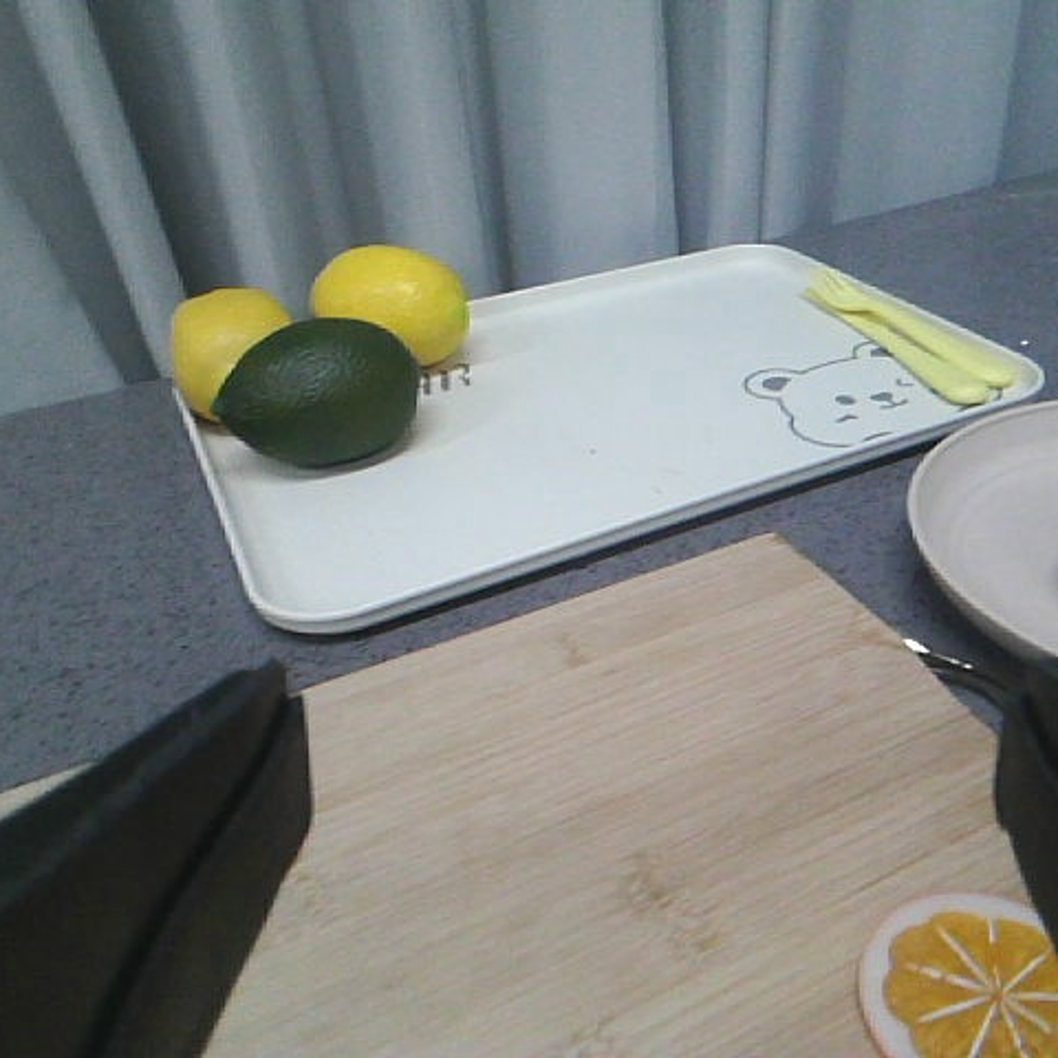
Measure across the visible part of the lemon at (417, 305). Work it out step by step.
Real size ≈ 7.6 cm
Opposite edges: (329, 264), (467, 329)
Size in pixels = √((467 − 329)² + (329 − 264)²) = 153 px
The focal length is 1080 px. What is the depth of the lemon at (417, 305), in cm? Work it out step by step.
Distance from the camera = focal length × real size ÷ size in pixels = 1080 × 7.6 ÷ 153 = 53.6 cm
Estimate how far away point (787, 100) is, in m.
0.723
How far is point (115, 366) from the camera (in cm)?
59.3
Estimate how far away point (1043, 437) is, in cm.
46.2
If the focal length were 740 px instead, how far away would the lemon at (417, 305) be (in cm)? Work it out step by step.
Distance from the camera = focal length × real size ÷ size in pixels = 740 × 7.6 ÷ 153 = 36.8 cm
